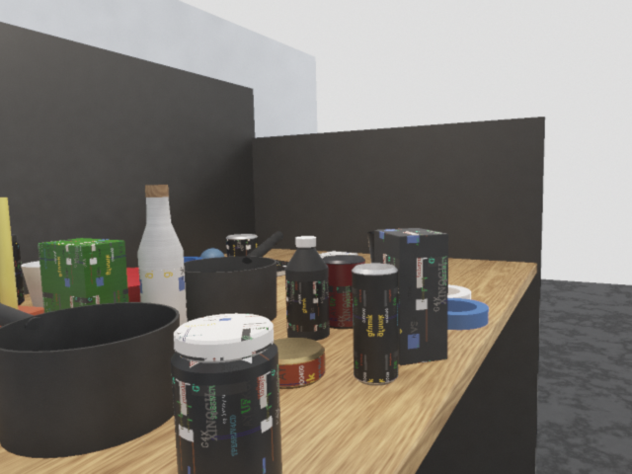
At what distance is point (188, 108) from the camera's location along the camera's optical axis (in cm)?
148.6

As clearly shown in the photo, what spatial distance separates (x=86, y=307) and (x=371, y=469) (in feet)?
1.236

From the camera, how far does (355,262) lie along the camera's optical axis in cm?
75.1

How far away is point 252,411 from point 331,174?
1.320 m

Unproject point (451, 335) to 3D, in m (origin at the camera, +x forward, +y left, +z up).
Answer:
(0.711, -0.205, -0.148)

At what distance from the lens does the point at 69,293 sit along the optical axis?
65.0 centimetres

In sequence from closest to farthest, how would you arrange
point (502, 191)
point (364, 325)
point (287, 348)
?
point (364, 325) → point (287, 348) → point (502, 191)

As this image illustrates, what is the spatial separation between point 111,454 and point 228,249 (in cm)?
73.8

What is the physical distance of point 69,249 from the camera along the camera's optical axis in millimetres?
640

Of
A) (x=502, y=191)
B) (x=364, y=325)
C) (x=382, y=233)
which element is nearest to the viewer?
(x=364, y=325)

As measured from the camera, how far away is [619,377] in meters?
2.293

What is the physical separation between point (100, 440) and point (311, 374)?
0.714 ft

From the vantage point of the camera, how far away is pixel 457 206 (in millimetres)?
1395

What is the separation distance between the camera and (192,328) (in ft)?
1.136

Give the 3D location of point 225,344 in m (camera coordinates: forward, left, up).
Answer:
(0.316, 0.058, -0.069)

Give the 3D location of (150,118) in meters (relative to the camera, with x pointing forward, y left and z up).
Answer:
(1.369, 0.457, 0.328)

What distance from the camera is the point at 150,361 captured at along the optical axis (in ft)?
1.509

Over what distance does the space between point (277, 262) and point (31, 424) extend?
952mm

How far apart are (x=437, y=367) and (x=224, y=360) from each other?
353 mm

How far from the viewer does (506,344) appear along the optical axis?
1.364 m

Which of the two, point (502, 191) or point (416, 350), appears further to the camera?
point (502, 191)

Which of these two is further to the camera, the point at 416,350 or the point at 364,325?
the point at 416,350
